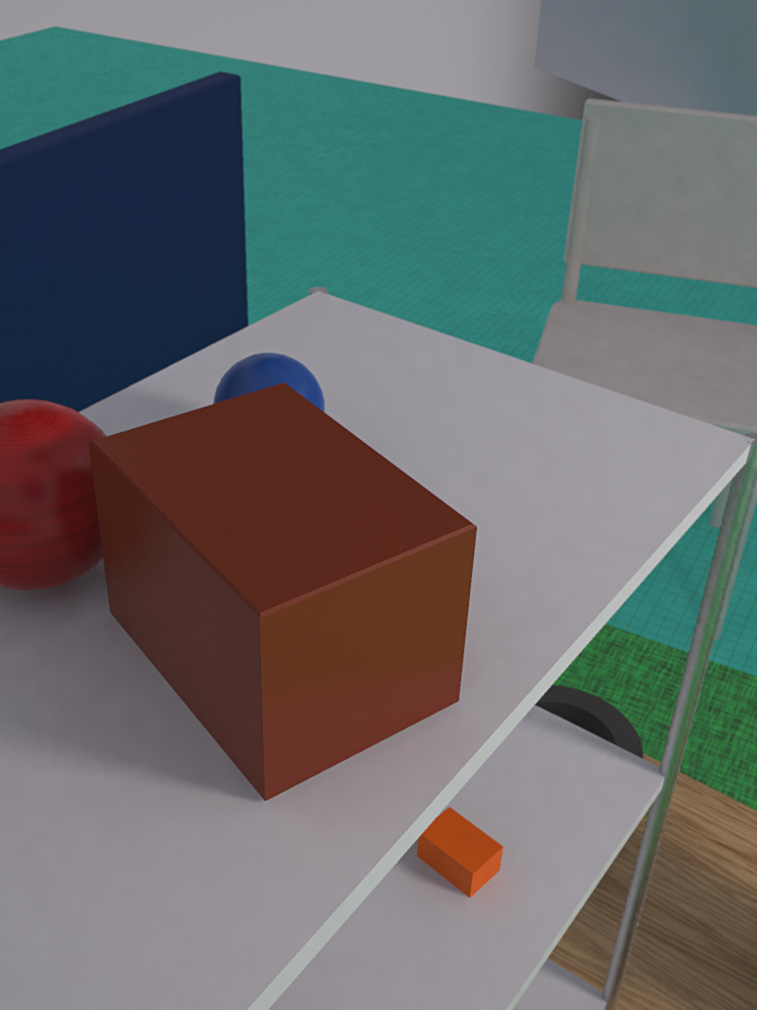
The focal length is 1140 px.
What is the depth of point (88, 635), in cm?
33.3
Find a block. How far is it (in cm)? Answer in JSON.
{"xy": [459, 851], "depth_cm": 48.2}
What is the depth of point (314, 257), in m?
3.598
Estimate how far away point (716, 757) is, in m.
0.816
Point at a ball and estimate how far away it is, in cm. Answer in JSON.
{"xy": [46, 495], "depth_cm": 31.6}
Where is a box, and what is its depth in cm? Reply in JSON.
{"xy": [283, 580], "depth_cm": 26.0}
